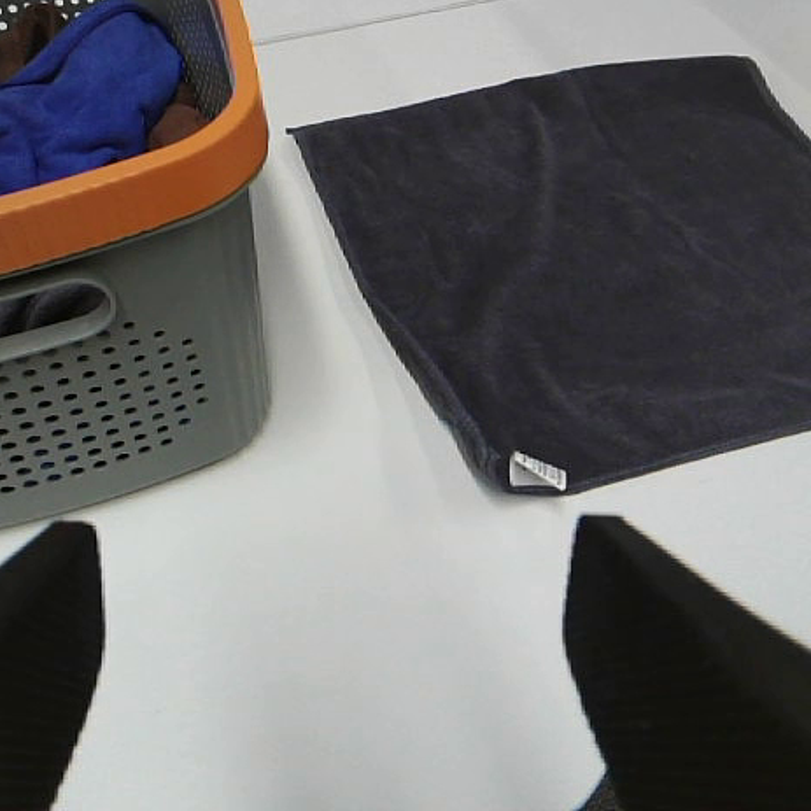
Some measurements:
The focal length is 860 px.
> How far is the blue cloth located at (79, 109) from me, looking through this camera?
Roughly 50.4 centimetres.
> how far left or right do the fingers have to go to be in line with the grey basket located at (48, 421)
11.5 centimetres to the left.
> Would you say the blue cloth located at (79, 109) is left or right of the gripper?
Left.
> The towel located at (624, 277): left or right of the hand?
Right.
